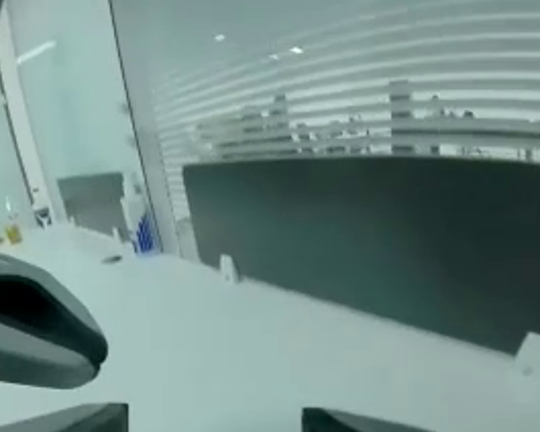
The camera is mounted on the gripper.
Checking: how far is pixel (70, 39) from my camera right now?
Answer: Approximately 87 cm
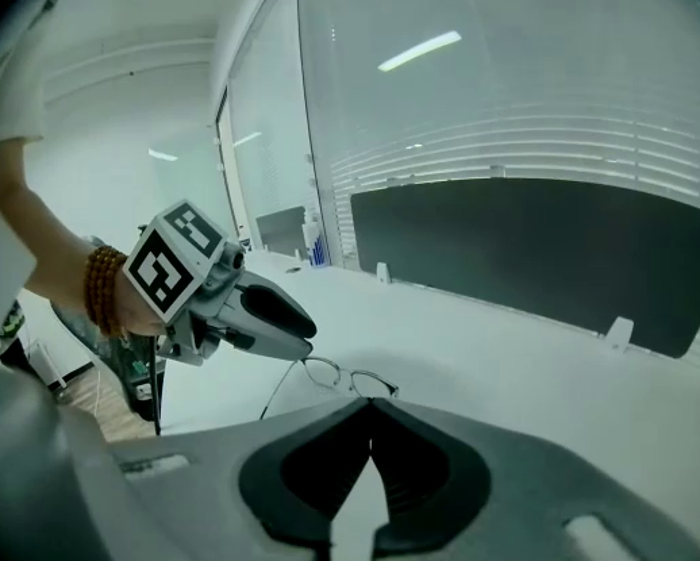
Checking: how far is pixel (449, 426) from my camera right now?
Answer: Approximately 6 cm
